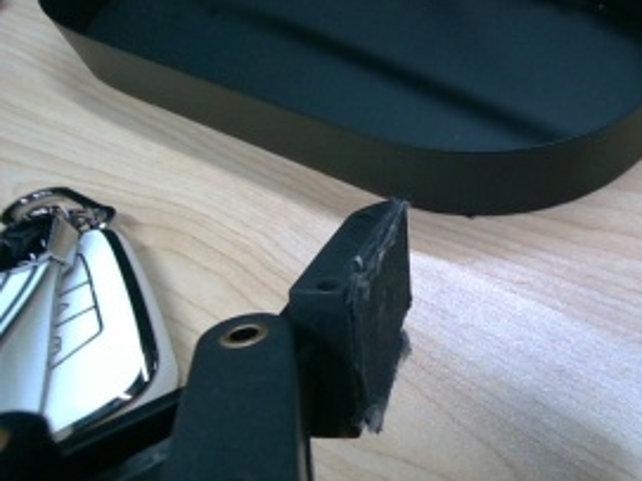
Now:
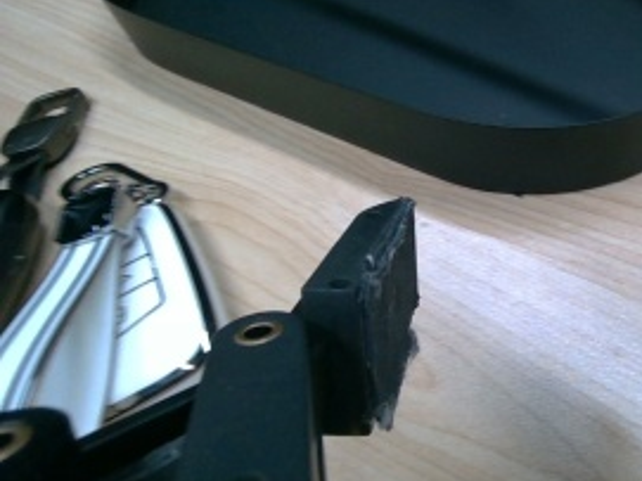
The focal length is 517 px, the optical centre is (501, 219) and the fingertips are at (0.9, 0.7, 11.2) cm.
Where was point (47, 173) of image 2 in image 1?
out of view
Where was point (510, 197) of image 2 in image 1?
[461, 219]
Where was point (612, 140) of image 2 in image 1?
[564, 161]
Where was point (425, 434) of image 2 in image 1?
[369, 459]
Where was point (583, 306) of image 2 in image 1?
[530, 327]
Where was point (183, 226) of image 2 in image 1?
[129, 251]
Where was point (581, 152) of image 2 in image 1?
[529, 174]
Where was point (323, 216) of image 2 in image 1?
[274, 240]
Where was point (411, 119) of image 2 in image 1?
[360, 143]
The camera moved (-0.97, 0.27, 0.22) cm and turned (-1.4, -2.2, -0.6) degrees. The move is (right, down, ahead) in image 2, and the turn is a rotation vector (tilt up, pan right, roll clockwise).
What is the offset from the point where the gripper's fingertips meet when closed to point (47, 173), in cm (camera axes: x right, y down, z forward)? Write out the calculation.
Match in image 1: out of view, so can't triangulate
Depth by eye ≈ 19.1 cm
Right of the camera ≈ -17.0 cm
Down from the camera ≈ -1.7 cm
From the fingertips = (right, down, depth) − fingertips = (-17.0, -1.7, 19.1) − (0.9, 0.7, 11.2) = (-17.9, -2.4, 7.9) cm
Between the fingers? no
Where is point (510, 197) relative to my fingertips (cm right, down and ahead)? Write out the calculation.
Match in image 1: (461, 219)
Lens distortion: small
Without the rotation = (461, 219) rotated by (1.4, 2.2, 0.6) degrees = (481, 206)
Shift in x = 481 − 510 = -29 px
Pixels from centre = 481 − 501 = -20 px
Depth = (focal length × move right − pixels from centre × move ahead) ÷ shift = (517 × (-0.97) − (-20) × 0.22) ÷ (-29) = (-501.49 − (-4.4)) ÷ (-29) = -497.09 ÷ (-29) = 17.1 cm
Right of the camera = (x − centre x) × depth ÷ focal length = (510 − 501) × 17.1 ÷ 517 = 0.3 cm
Down from the camera = (y − centre y) × depth ÷ focal length = (197 − 219) × 17.1 ÷ 517 = -0.7 cm
From the fingertips = (right, down, depth) − fingertips = (0.3, -0.7, 17.1) − (0.9, 0.7, 11.2) = (-0.6, -1.4, 5.9) cm
Between the fingers? no
